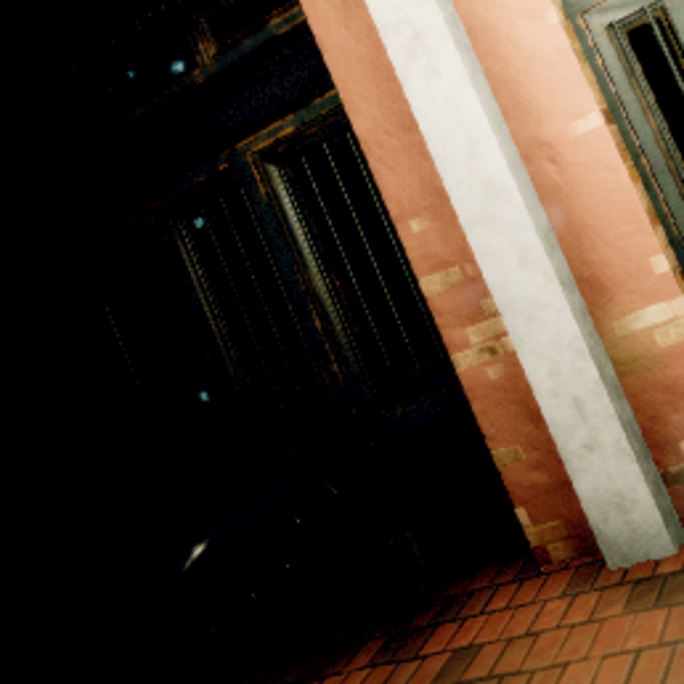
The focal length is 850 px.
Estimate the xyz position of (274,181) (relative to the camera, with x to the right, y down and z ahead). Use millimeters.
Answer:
(-321, -808, 4232)

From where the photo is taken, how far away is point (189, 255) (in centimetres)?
470

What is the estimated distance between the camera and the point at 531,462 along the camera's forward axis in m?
3.69

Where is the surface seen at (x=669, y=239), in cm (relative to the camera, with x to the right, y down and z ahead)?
(129, -40, 319)

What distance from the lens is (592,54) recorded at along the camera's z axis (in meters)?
3.13

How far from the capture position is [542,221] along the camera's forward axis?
3.27 metres

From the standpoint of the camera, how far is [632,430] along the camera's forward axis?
130 inches

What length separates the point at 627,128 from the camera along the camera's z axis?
10.3 feet

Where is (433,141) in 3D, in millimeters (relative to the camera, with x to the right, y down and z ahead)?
(364, -808, 3328)

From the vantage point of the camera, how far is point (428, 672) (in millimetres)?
3476

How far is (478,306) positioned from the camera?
142 inches

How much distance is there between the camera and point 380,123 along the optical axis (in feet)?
11.9

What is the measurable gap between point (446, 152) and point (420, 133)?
0.87ft
